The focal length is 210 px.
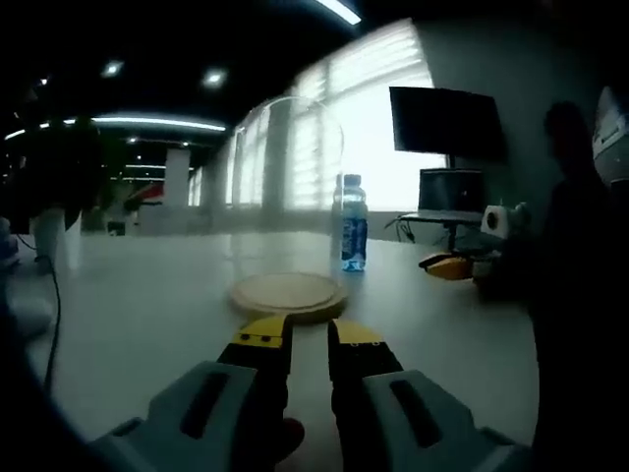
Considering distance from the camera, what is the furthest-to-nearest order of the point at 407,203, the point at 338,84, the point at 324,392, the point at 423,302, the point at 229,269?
1. the point at 338,84
2. the point at 407,203
3. the point at 229,269
4. the point at 423,302
5. the point at 324,392

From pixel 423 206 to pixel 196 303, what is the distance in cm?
111.6

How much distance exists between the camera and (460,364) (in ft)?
0.425

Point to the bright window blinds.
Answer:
(345,109)

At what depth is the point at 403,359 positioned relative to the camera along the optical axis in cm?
15.6

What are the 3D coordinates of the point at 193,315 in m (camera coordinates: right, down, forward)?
(-0.168, 0.110, 0.220)

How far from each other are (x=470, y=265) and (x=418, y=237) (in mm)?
1121

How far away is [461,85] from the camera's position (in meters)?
0.898

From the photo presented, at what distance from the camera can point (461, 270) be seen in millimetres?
232

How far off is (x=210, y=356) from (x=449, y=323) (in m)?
0.274

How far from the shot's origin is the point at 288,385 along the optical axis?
0.127m

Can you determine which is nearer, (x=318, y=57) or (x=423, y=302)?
(x=423, y=302)

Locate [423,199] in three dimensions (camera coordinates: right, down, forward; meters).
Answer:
(0.562, -0.176, 1.049)

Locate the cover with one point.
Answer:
(285, 192)

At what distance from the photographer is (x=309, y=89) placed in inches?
80.12

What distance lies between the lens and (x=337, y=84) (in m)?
1.723

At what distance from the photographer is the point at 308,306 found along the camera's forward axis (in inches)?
9.60

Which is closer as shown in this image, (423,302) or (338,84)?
(423,302)

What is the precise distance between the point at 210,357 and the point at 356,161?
170.5 cm
